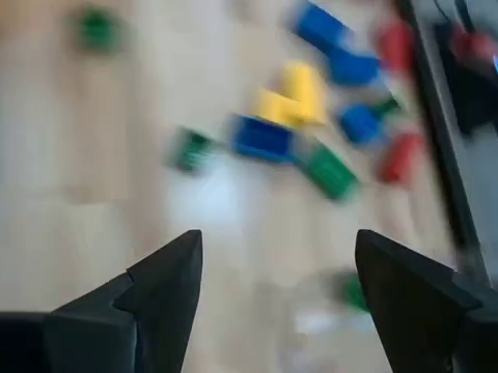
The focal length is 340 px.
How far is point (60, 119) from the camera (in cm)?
30.3
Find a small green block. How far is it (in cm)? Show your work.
Location: (326, 169)
Endpoints: (310, 155), (347, 191)
Apparent span = sqrt((347 - 310)**2 + (191 - 155)**2) = 52 px
True span ~ 5.4 cm
Depth = focal length * true span / apparent span = 340 * 5.4 / 52 = 35.3 cm
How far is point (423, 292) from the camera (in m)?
0.071
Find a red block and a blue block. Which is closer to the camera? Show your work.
Red block: at (397, 166), depth ~ 37.1 cm
Blue block: at (264, 139), depth ~ 33.1 cm
Comparison: 33.1 < 37.1
Closer to the camera: blue block
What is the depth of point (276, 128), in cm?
33.4
